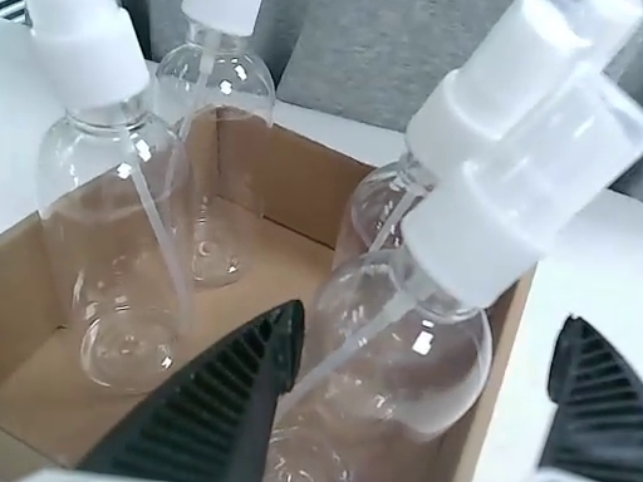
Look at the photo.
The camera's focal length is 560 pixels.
the side bottle at (119, 254)-to-point (497, 429) depth gap = 56 mm
depth at point (118, 369) = 195 mm
depth of point (96, 262) = 163 mm
closer one (point (303, 23), point (138, 225)) = Point (138, 225)
Euclidean distance point (96, 262) to point (69, 275) = 13 mm
point (192, 313) camera depth = 219 mm
depth to point (69, 275) = 170 mm
